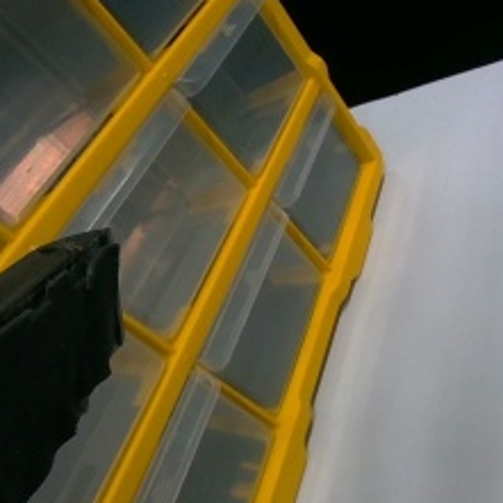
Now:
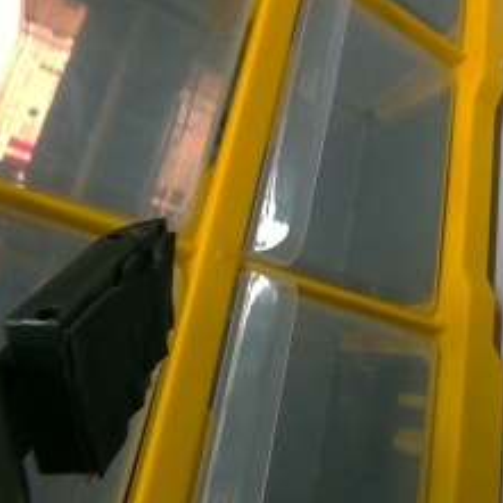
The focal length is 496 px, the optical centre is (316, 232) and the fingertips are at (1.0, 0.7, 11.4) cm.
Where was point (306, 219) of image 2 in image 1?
[233, 345]
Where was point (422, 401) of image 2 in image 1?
[256, 467]
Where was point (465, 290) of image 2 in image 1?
[297, 406]
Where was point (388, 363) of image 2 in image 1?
[245, 439]
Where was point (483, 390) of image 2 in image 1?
[292, 467]
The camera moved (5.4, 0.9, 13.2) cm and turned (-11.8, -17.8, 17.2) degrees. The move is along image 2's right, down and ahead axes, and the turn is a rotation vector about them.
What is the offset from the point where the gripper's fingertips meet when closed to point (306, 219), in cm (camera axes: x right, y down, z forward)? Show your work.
Match in image 1: (233, 345)
Lens distortion: small
Without the rotation = (233, 345) rotated by (11.8, 17.8, -17.2) degrees = (408, 238)
Parallax in x = 408 - 306 = 102 px
Pixels from centre = 408 - 316 = 92 px
Depth = (focal length · move right - pixels from centre · move ahead) / parallax = (496 · 5.4 - 92 · 13.2) / 102 = (2678.4 - 1214.4) / 102 = 1464 / 102 = 14.4 cm
Right of the camera = (x - centre x) · depth / focal length = (306 - 316) · 14.4 / 496 = -0.3 cm
Down from the camera = (y - centre y) · depth / focal length = (219 - 232) · 14.4 / 496 = -0.4 cm
From the fingertips = (right, down, depth) - fingertips = (-0.3, -0.4, 14.4) - (1.0, 0.7, 11.4) = (-1.3, -1.1, 3.0) cm
If I closed now, would that point be between the fingertips? no
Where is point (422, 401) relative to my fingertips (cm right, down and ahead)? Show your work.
Match in image 1: (256, 467)
Lens distortion: small
Without the rotation = (256, 467) rotated by (11.8, 17.8, -17.2) degrees = (464, 341)
Parallax in y = 341 - 401 = -60 px
Pixels from centre = 341 - 232 = 109 px
Depth = (focal length · move down - pixels from centre · move ahead) / parallax = (496 · 0.9 - 109 · 13.2) / (-60) = (446.4 - 1438.8) / (-60) = -992.4 / (-60) = 16.5 cm
Right of the camera = (x - centre x) · depth / focal length = (422 - 316) · 16.5 / 496 = 3.5 cm
Down from the camera = (y - centre y) · depth / focal length = (401 - 232) · 16.5 / 496 = 5.6 cm
From the fingertips = (right, down, depth) - fingertips = (3.5, 5.6, 16.5) - (1.0, 0.7, 11.4) = (2.5, 4.9, 5.1) cm
If I closed now, would that point be between the fingertips? no
